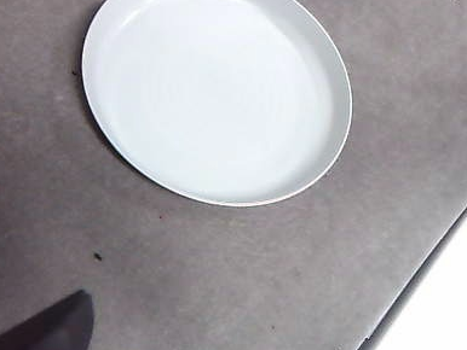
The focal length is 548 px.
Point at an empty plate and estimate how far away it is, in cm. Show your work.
Position in the image: (217, 81)
Endpoints: (91, 22), (342, 147)
Apparent span = √((342 - 91)² + (147 - 22)²) = 280 px
Physical span ≈ 18.9 cm
Depth = focal length × physical span / apparent span = 548 × 18.9 / 280 = 37.0 cm
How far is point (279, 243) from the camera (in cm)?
36.3
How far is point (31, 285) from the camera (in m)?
0.302
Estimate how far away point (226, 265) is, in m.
0.345
